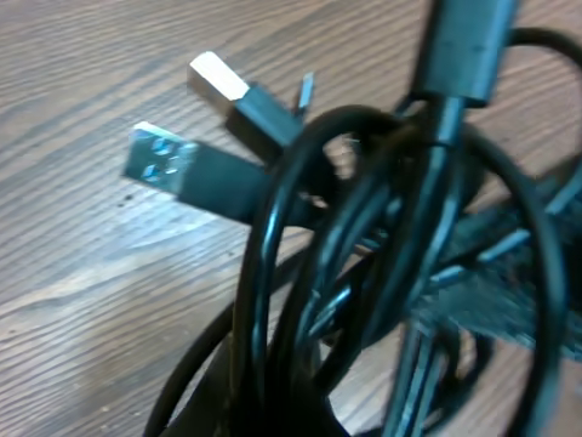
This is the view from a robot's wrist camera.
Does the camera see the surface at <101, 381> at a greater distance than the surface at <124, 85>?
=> No
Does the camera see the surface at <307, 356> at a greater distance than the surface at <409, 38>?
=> No
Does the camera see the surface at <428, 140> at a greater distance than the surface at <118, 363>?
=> No
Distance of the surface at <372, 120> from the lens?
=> Estimated at 9.5 cm.
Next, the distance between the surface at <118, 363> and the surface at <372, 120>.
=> About 22.4 cm apart.
